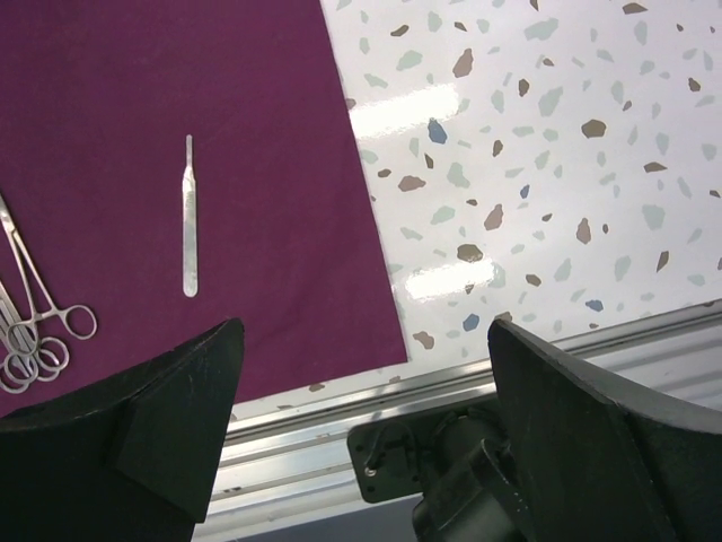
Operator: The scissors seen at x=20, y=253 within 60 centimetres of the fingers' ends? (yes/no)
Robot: yes
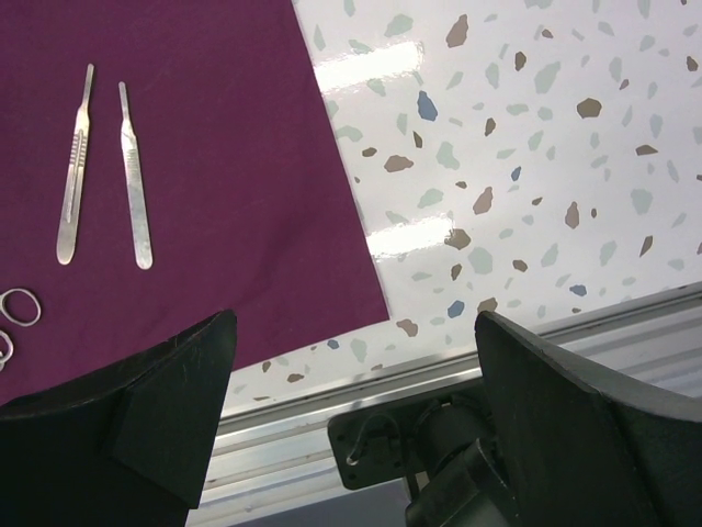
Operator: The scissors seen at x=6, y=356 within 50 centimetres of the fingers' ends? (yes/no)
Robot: yes
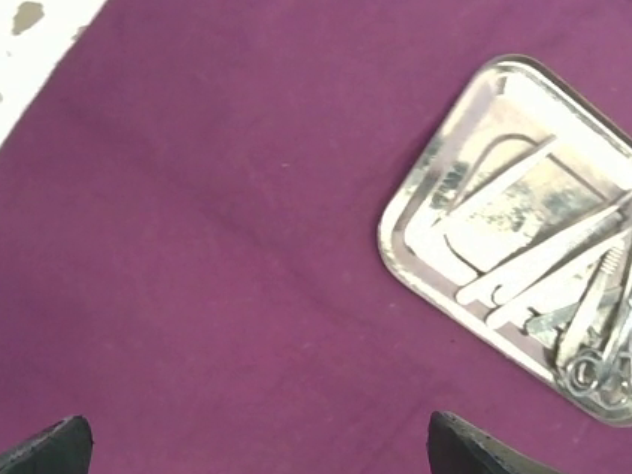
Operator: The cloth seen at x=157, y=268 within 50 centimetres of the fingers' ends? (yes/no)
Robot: yes
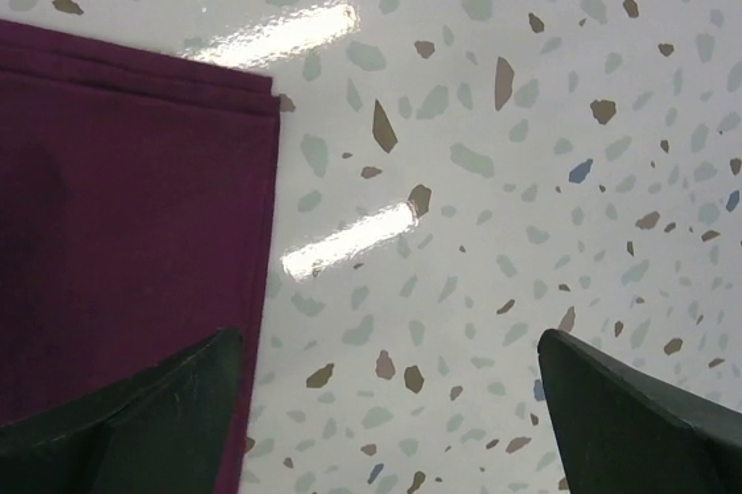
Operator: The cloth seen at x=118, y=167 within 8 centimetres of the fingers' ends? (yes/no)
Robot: no
